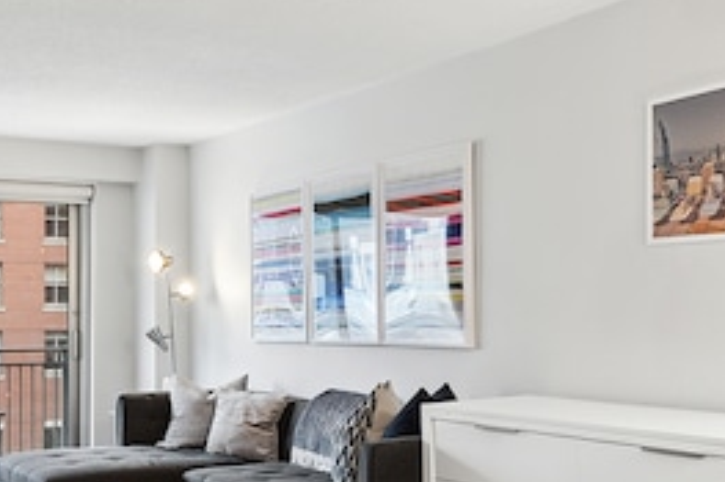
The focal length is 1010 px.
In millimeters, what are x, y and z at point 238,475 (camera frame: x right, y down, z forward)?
(-615, 1169, 4938)

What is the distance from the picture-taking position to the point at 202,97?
565 centimetres

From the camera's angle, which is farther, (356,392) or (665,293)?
(356,392)

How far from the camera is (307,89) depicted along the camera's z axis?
558 centimetres

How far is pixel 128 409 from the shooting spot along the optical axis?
604cm

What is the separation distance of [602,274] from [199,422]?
104 inches

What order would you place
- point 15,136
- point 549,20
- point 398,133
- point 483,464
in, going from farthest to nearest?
point 15,136 > point 398,133 > point 549,20 > point 483,464

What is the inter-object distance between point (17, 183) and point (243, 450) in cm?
278

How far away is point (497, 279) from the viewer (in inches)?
186

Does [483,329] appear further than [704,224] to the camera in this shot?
Yes

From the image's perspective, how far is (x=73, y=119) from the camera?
6127mm

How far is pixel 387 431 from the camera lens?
4353 mm

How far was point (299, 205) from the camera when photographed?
19.6 feet

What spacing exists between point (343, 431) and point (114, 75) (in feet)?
6.95

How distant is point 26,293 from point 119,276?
0.71m

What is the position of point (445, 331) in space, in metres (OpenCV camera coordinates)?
(0.37, 0.44, 4.91)

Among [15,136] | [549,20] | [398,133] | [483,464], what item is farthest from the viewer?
[15,136]

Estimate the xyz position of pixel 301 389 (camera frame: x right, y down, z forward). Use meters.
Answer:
(-0.36, 0.88, 5.96)

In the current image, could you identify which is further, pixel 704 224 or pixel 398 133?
pixel 398 133

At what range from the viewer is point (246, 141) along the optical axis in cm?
660

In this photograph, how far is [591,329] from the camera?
429 centimetres

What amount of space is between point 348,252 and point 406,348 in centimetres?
69

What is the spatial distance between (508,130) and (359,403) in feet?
4.82
